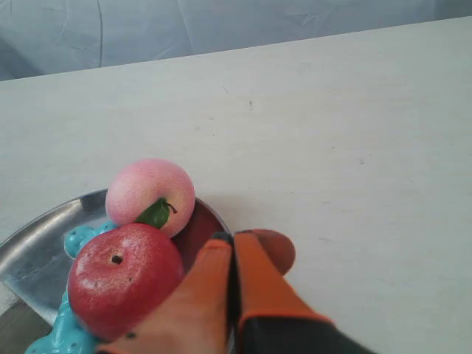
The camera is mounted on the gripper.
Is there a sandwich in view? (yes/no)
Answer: No.
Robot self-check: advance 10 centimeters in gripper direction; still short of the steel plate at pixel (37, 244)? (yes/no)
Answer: Yes.
